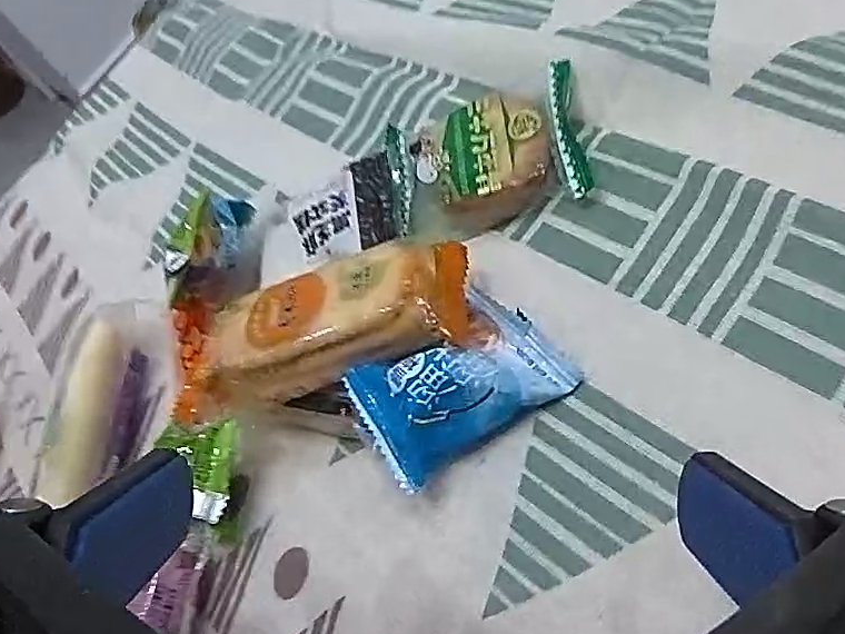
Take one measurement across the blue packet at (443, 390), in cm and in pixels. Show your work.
Physical span ≈ 5.8 cm
Endpoints: (370, 438), (536, 330)
Apparent span = sqrt((536 - 370)^2 + (438 - 330)^2) = 198 px
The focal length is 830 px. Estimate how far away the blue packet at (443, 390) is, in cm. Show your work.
Distance = focal length * physical span / apparent span = 830 * 5.8 / 198 = 24.3 cm
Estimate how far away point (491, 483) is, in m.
0.236
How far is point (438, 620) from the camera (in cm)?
21.5
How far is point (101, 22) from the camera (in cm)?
135.2
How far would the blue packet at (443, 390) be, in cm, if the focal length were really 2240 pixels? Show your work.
Distance = focal length * physical span / apparent span = 2240 * 5.8 / 198 = 65.6 cm
